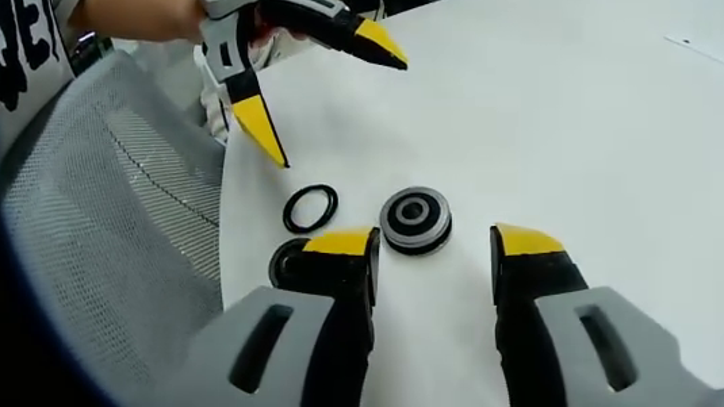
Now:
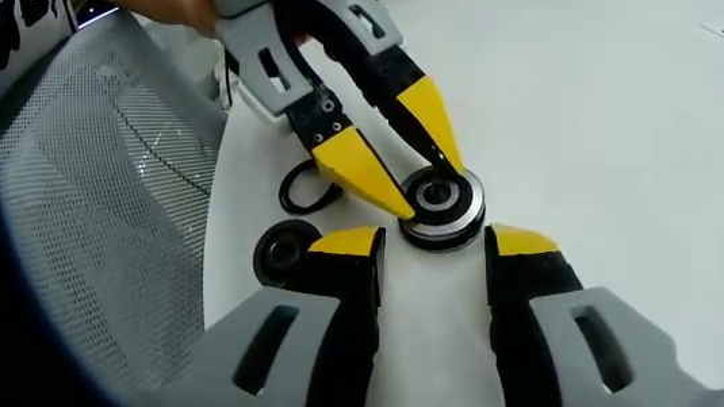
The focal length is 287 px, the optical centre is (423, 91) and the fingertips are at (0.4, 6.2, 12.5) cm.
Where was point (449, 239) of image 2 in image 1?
[424, 245]
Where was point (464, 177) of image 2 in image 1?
[434, 198]
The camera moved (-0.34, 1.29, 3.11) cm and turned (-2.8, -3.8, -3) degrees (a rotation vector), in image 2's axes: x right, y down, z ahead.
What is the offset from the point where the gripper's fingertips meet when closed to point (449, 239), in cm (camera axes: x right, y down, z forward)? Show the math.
Match in image 1: (424, 245)
Lens distortion: too large to triangulate
Depth ≈ 11.4 cm
Right of the camera ≈ 1.1 cm
Down from the camera ≈ 6.5 cm
Offset = (right, down, depth) - fingertips = (1.1, 6.5, 11.4) - (0.4, 6.2, 12.5) = (0.7, 0.3, -1.1) cm
If I closed now, would that point be between the fingertips? yes
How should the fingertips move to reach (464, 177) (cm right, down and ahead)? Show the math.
Match in image 1: (434, 198)
Lens distortion: too large to triangulate
Depth ≈ 13.1 cm
Right of the camera ≈ 1.9 cm
Down from the camera ≈ 4.1 cm
Offset = (right, down, depth) - fingertips = (1.9, 4.1, 13.1) - (0.4, 6.2, 12.5) = (1.5, -2.1, 0.6) cm
If I closed now, would that point be between the fingertips? no
